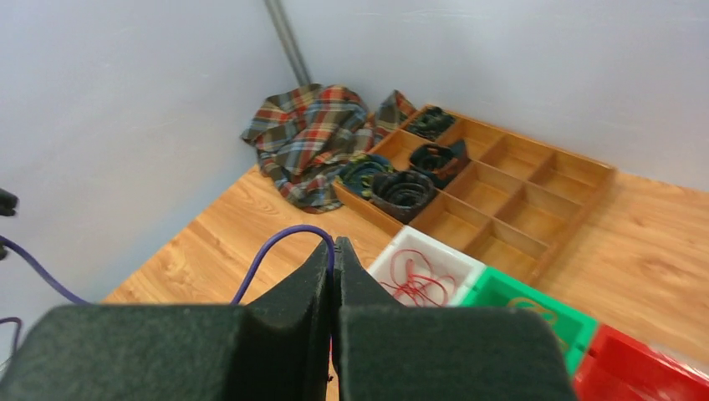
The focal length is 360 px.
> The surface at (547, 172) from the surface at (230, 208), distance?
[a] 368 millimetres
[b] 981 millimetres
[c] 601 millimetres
c
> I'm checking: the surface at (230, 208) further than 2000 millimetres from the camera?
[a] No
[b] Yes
a
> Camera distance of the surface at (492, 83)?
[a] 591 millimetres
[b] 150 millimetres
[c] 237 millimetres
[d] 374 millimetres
a
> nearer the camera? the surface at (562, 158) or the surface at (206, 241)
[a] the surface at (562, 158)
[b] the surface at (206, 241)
a
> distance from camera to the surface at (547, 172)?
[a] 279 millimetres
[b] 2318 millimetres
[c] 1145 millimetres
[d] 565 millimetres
d
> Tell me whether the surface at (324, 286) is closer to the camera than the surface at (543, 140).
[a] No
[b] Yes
b
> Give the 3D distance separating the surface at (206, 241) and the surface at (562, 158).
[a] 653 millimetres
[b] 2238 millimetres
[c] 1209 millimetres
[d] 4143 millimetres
a
